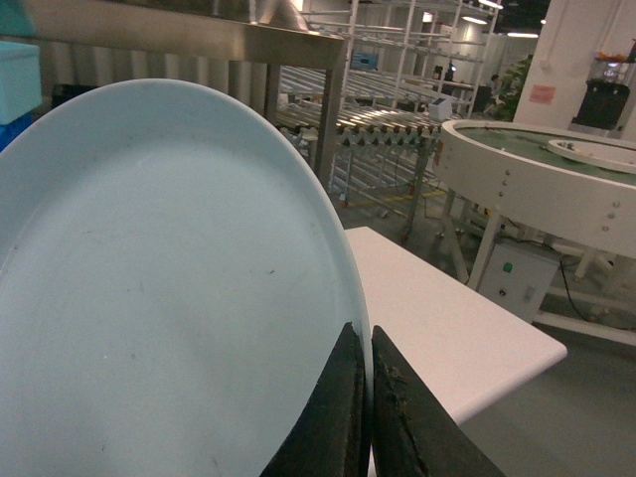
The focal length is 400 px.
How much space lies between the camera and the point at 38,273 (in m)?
0.149

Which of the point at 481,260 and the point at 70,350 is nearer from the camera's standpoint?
the point at 70,350

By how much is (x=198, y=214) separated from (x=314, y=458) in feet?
0.307

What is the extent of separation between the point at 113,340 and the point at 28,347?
1.31 inches

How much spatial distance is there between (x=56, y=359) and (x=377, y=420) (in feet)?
0.396

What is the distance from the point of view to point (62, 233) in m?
0.150

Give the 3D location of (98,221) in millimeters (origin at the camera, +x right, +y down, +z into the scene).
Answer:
(-83, -10, 147)

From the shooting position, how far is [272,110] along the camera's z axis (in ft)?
4.897

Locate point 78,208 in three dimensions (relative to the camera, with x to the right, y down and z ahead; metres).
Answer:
(-0.092, -0.015, 0.150)

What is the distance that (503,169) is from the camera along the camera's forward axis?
1.604 m

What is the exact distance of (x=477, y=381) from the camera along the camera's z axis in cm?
51.6

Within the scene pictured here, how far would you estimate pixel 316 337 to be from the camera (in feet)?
0.347

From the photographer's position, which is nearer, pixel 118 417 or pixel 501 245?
pixel 118 417

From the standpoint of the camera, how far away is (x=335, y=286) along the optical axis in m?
0.098

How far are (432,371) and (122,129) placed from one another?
48.4 cm

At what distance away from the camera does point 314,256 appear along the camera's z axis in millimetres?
108

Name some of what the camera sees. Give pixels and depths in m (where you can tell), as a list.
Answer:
- round white machine [537,179]
- blue tray [170,299]: 0.133 m
